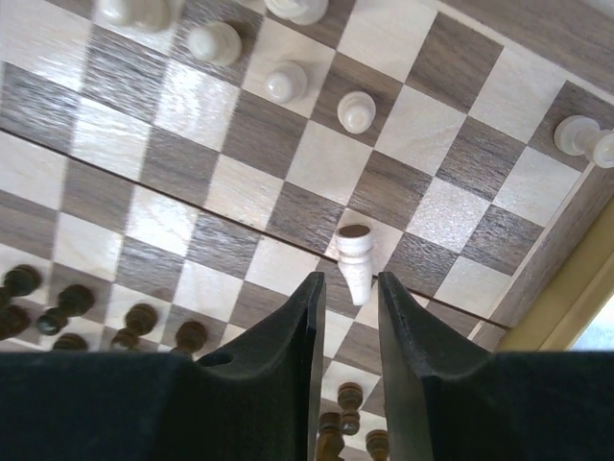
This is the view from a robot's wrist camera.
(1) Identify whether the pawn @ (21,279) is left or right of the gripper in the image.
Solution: Should be left.
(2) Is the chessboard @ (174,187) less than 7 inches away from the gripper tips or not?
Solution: Yes
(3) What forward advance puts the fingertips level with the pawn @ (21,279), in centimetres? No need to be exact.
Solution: The pawn @ (21,279): 3 centimetres.
